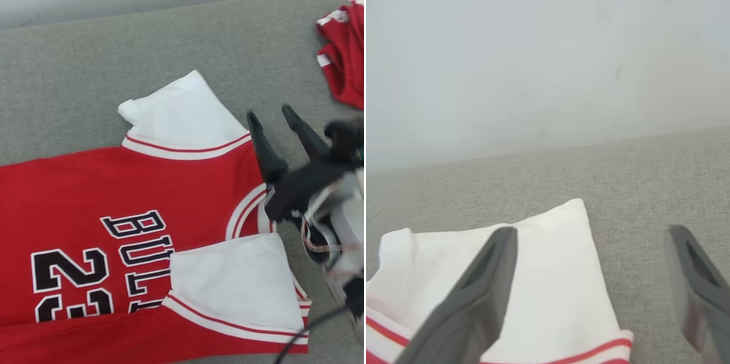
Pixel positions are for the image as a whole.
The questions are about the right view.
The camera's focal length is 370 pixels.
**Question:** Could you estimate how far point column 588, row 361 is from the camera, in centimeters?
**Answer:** I'd say 14.4 centimeters.

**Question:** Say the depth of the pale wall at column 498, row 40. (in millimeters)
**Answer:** Somewhere near 434 millimeters.

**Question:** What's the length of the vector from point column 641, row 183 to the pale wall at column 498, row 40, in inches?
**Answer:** Best guess: 10.8 inches.

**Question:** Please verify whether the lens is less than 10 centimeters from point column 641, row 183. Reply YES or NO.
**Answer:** NO.

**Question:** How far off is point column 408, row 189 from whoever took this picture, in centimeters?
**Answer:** I'd say 31.4 centimeters.

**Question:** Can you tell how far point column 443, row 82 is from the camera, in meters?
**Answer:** Depth: 0.485 meters.

